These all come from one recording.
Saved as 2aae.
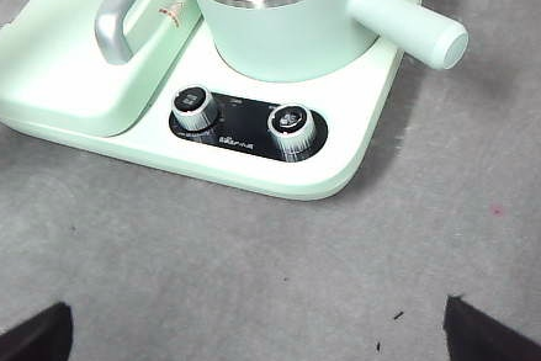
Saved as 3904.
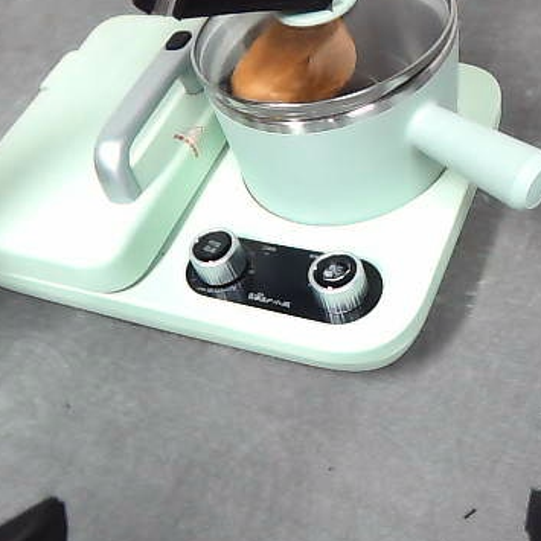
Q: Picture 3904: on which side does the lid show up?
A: Left
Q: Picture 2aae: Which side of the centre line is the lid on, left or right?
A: Left
